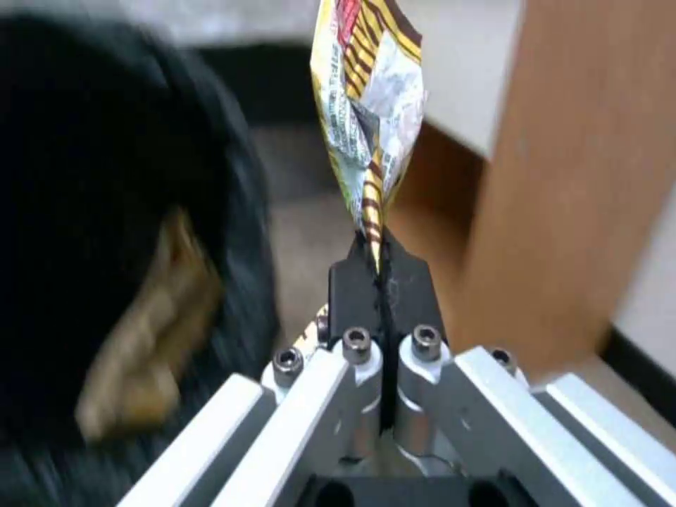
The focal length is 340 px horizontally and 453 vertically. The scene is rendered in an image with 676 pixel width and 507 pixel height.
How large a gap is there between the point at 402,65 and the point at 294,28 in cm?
58.7

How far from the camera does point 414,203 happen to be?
84.7 cm

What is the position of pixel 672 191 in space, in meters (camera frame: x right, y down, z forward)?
(0.502, -0.070, 0.512)

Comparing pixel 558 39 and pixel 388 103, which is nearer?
pixel 388 103

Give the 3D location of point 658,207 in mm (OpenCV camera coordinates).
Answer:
(487, -53, 516)

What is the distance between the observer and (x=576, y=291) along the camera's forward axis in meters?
0.532

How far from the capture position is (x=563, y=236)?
1.569 feet

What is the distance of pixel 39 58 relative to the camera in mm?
253

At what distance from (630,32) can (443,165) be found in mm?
458

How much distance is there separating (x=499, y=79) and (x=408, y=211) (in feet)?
1.509

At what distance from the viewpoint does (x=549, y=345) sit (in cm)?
56.1

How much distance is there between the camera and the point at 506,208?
42.9 centimetres

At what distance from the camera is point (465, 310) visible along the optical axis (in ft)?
1.556

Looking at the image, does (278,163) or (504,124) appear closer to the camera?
(504,124)

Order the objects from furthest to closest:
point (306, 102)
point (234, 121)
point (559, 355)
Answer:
point (306, 102)
point (559, 355)
point (234, 121)

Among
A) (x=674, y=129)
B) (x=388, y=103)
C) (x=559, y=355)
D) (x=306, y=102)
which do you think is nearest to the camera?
(x=388, y=103)

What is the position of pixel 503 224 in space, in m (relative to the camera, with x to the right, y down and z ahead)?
(0.212, -0.028, 0.436)

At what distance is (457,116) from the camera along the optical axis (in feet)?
1.482

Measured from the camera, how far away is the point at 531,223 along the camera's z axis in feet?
1.477

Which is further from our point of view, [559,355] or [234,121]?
[559,355]

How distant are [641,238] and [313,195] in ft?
2.334

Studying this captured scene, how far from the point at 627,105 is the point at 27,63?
61.2 centimetres

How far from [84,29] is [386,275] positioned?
27.8 cm
